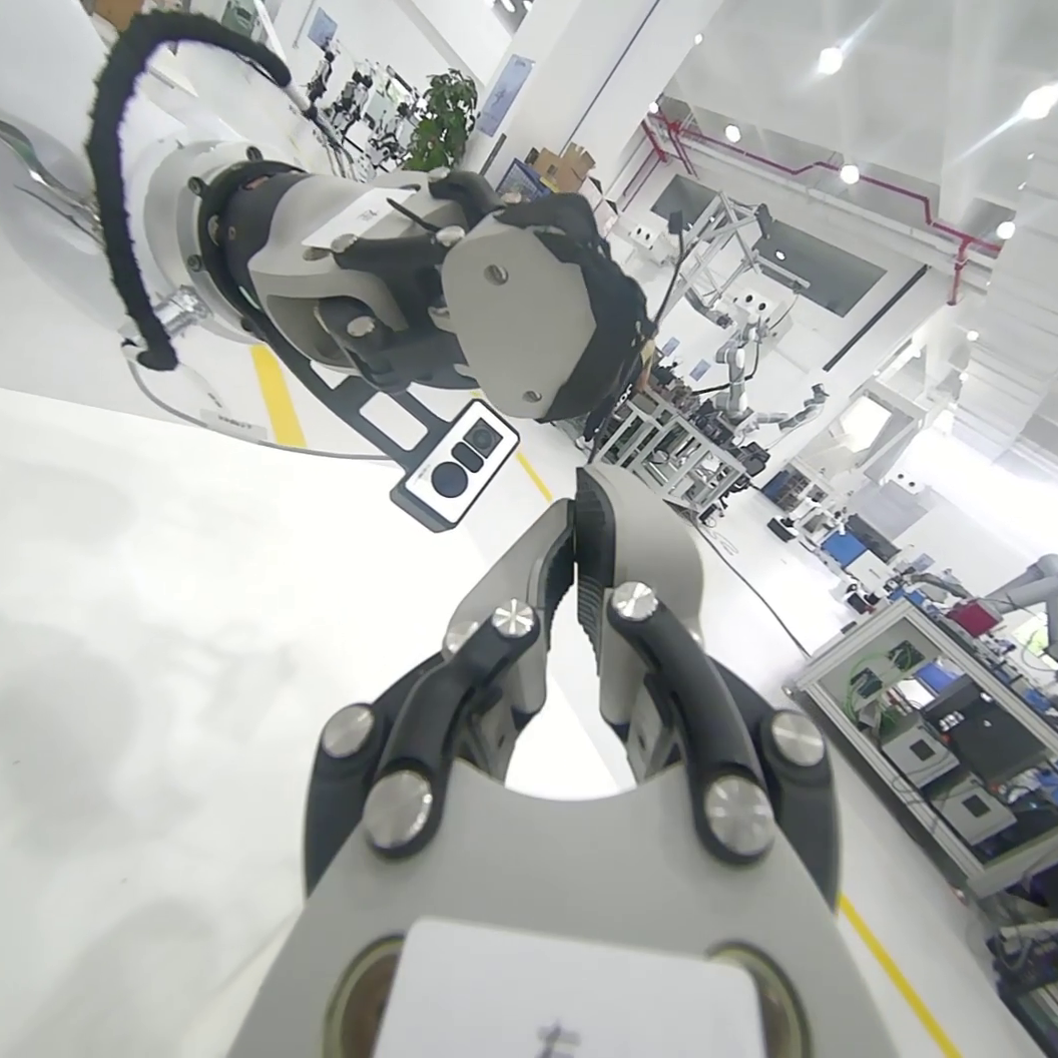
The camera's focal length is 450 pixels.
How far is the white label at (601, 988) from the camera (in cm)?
4.4
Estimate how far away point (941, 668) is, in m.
2.76
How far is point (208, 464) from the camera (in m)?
0.43
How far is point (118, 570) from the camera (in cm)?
31.3
